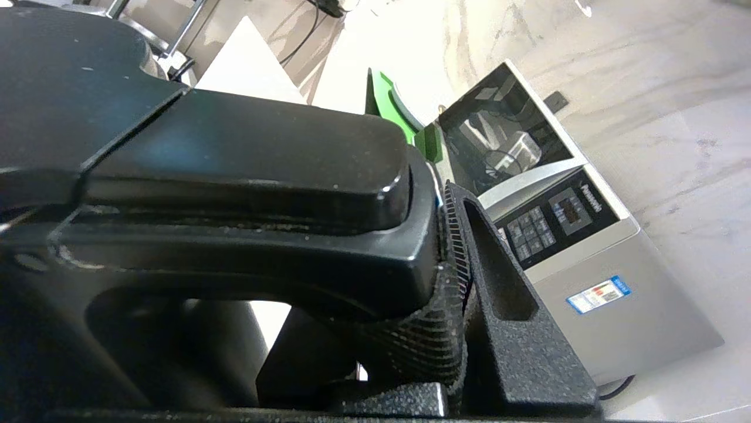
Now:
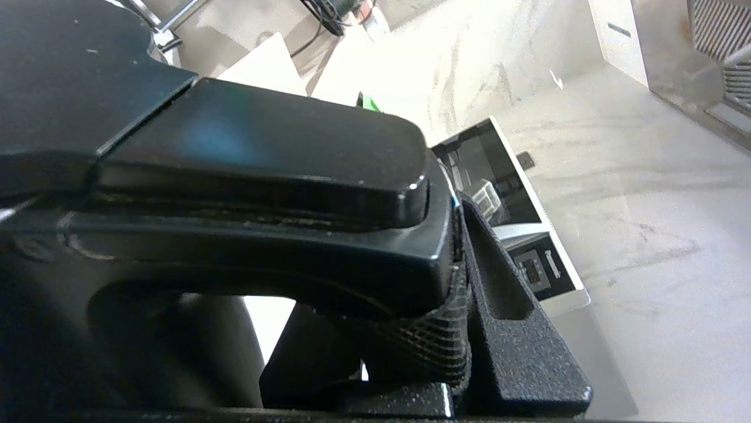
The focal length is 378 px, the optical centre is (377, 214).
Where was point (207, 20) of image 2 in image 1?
[213, 35]
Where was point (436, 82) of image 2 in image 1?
[448, 41]
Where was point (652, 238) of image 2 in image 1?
[715, 152]
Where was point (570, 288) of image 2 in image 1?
[614, 219]
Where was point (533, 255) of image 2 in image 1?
[569, 194]
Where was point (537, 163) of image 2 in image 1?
[571, 100]
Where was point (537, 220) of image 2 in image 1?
[569, 155]
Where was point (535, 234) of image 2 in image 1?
[569, 171]
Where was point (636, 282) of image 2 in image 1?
[703, 203]
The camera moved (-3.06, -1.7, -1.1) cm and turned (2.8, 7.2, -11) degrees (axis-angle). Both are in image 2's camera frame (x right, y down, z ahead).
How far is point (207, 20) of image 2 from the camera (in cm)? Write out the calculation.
In image 1: (213, 35)
Lens distortion: small
Without the rotation = (213, 35) rotated by (-2.8, -7.2, 11) degrees = (196, 14)
Shift in x = 196 - 207 = -11 px
Pixels from centre = 196 - 377 = -181 px
Depth = (focal length × move right - pixels from centre × move ahead) / shift = (378 × (-3.06) - (-181) × (-1.1)) / (-11) = (-1156.68 - 199.1) / (-11) = -1355.78 / (-11) = 123.3 cm
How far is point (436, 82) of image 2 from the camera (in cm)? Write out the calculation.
In image 1: (448, 41)
Lens distortion: small
Without the rotation = (448, 41) rotated by (-2.8, -7.2, 11) degrees = (428, 77)
Shift in x = 428 - 436 = -8 px, too small to triangulate
Depth ≈ 152.1 cm
